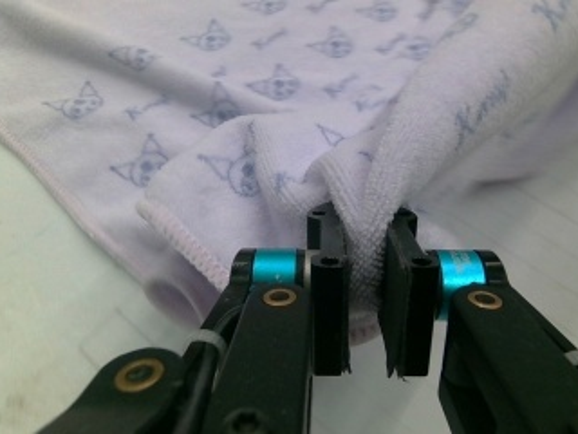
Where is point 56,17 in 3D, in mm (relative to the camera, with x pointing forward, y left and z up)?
(255, 144, 124)

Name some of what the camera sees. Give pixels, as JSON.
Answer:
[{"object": "towel", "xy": [280, 116]}]

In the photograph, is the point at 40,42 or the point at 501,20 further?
the point at 40,42

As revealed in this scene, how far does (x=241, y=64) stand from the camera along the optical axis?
24.5 centimetres

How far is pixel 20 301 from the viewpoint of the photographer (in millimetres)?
177

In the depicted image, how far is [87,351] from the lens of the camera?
16.7 cm

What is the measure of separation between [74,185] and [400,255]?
0.180m

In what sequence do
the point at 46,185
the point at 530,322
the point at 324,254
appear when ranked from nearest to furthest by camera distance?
the point at 530,322 < the point at 324,254 < the point at 46,185

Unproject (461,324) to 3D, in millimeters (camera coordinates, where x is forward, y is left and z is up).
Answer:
(66, -30, -19)

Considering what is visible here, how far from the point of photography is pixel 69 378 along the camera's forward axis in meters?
0.162

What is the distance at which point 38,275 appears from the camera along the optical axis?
0.599 ft

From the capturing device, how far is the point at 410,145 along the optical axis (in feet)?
0.381

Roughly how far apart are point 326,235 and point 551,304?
0.146 metres

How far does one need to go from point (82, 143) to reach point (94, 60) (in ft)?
0.204

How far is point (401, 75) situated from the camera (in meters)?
0.244

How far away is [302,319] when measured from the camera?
0.066 metres

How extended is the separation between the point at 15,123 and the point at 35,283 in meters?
0.097

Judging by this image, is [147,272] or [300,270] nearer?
[300,270]
